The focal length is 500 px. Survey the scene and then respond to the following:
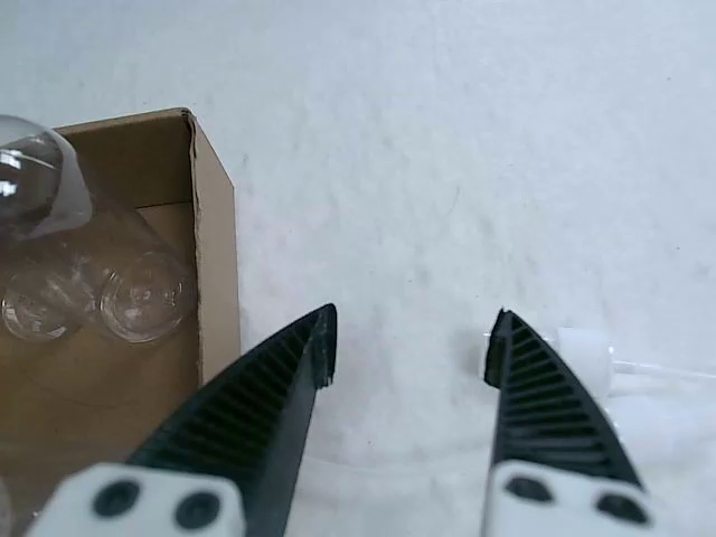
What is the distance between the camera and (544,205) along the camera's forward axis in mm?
217

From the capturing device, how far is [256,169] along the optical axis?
23.4 cm

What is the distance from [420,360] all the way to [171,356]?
0.099 m

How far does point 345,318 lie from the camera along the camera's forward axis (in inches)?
7.93

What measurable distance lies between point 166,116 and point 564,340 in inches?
6.43

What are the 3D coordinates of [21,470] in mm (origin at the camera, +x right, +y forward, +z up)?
(-131, 188, -76)

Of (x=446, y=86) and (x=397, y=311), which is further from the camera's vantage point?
(x=446, y=86)

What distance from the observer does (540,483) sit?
7.5cm

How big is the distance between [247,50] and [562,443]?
25.1cm

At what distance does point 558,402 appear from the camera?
96 millimetres

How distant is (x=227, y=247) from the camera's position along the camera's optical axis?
20.0cm

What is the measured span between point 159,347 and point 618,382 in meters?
0.176

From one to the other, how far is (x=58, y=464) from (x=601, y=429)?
0.192 m

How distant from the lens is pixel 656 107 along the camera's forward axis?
23.5cm

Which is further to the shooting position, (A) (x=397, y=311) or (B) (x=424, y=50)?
(B) (x=424, y=50)

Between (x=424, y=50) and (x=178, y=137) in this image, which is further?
(x=424, y=50)

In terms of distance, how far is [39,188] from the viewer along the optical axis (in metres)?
0.123

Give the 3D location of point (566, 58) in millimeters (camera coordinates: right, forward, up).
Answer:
(96, 250, 104)

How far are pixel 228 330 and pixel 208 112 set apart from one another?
12.3 centimetres

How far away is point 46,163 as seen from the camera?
123mm

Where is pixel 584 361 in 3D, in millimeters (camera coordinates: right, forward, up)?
(78, 186, -34)
